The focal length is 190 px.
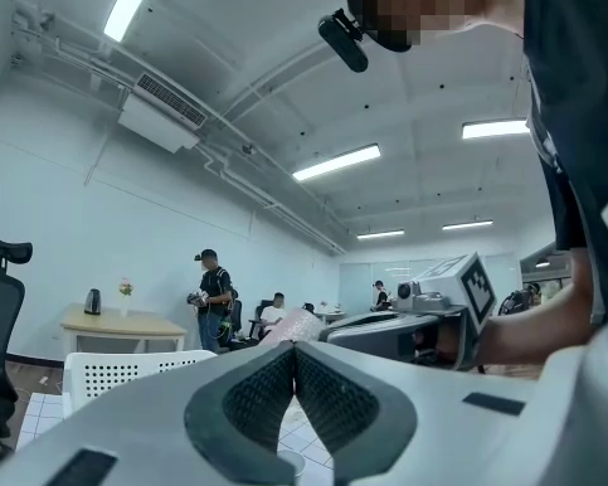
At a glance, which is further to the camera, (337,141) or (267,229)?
(267,229)

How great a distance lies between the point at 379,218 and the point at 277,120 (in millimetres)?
4163

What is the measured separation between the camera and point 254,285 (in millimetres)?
3473

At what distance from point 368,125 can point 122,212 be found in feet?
12.066

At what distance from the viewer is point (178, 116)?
1.664 m

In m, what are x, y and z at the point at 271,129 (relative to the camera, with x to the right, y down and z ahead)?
(-0.514, -1.868, 2.803)

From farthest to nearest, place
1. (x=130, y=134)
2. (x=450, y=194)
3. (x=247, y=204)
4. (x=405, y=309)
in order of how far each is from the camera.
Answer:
(x=450, y=194), (x=247, y=204), (x=130, y=134), (x=405, y=309)

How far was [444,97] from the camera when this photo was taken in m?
1.963

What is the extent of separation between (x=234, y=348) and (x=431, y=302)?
2.838 meters

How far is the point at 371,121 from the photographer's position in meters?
2.589

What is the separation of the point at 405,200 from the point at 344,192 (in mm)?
1720

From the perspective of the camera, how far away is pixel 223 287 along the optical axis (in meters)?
2.152

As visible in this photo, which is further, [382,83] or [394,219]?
[394,219]

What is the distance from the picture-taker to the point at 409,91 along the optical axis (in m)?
2.011

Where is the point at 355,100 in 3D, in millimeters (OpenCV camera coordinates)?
(742, -1994, 2264)

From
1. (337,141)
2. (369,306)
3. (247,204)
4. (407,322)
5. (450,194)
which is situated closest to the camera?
(407,322)

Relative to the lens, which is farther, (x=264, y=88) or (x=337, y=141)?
(x=337, y=141)

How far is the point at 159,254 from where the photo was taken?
213.2cm

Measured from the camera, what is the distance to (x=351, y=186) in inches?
169.22

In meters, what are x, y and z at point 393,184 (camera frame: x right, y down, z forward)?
(2.057, -1.343, 4.075)

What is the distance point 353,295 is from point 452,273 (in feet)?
19.304

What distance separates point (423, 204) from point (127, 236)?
6.037 m

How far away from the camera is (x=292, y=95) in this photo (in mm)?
2228
